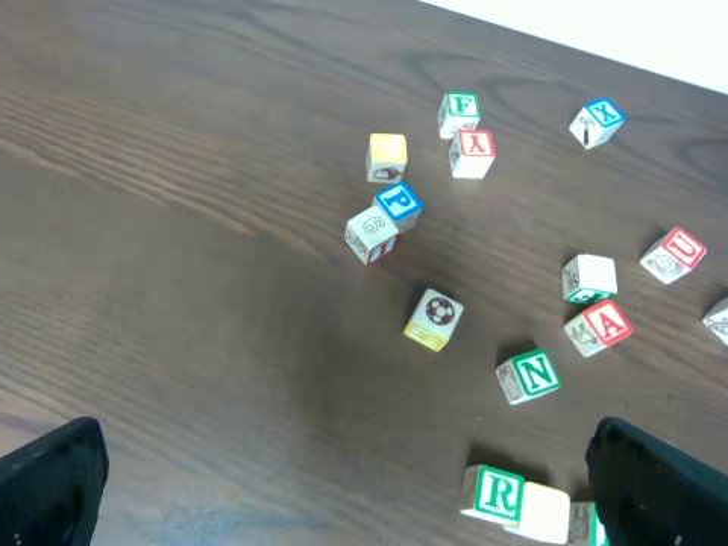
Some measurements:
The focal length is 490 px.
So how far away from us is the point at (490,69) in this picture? 20.5 in
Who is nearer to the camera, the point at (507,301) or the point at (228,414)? the point at (228,414)
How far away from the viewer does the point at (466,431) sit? 14.0 in
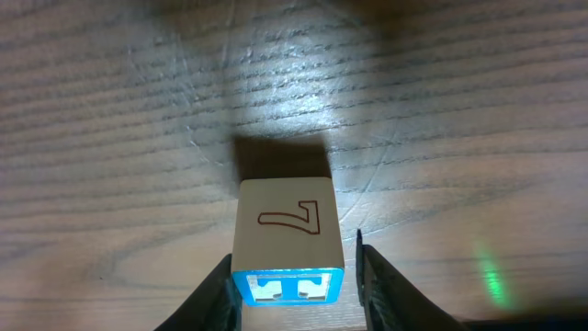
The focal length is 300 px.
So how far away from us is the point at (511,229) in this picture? 4.9 in
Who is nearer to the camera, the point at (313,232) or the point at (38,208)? the point at (313,232)
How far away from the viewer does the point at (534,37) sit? 2.5 in
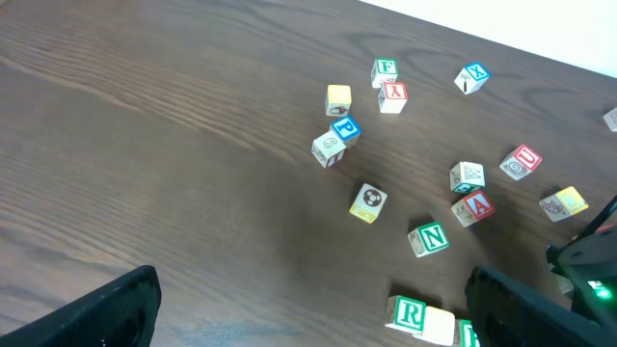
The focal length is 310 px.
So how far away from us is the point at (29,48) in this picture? 17.5 in
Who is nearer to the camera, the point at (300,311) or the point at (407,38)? the point at (300,311)
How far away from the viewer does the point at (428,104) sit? 18.3 in
